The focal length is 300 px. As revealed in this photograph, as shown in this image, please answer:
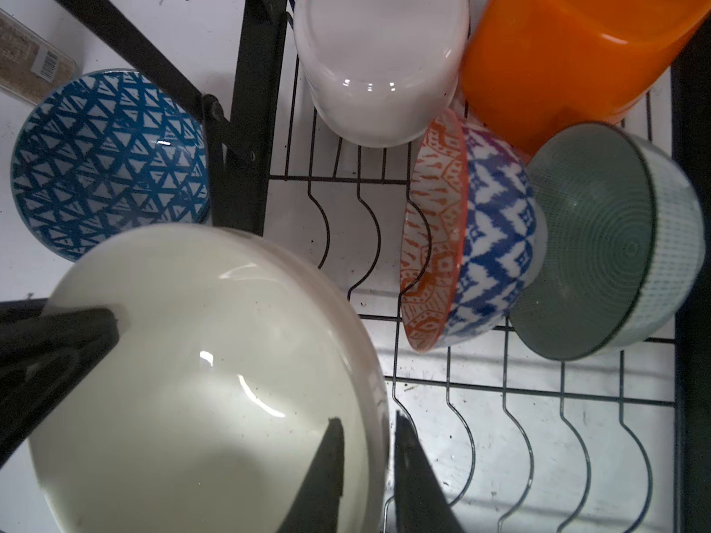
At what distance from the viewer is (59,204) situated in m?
0.202

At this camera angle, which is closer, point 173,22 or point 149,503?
point 149,503

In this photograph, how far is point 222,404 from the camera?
13.8 cm

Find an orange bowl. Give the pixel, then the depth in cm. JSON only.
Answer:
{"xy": [569, 60], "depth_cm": 14.3}

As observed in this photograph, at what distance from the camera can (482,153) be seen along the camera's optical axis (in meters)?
0.113

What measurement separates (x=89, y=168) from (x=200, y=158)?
0.072m

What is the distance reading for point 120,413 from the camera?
0.395 ft

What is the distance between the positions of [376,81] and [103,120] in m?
0.190

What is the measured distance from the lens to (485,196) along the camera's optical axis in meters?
0.110

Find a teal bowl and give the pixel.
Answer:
(593, 240)

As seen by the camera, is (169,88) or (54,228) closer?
(169,88)

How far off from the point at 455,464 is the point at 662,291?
156 millimetres

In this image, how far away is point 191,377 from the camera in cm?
13.5

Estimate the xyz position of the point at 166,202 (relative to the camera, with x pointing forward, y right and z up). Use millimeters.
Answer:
(235, -142, 46)

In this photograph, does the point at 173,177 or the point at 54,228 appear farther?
the point at 173,177

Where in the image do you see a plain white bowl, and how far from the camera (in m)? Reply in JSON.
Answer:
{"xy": [200, 369], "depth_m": 0.135}

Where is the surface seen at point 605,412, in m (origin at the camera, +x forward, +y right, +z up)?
(0.179, 0.156, -0.085)

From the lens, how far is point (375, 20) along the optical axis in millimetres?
166

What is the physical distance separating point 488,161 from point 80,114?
0.832ft

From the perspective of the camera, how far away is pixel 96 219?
0.714 feet
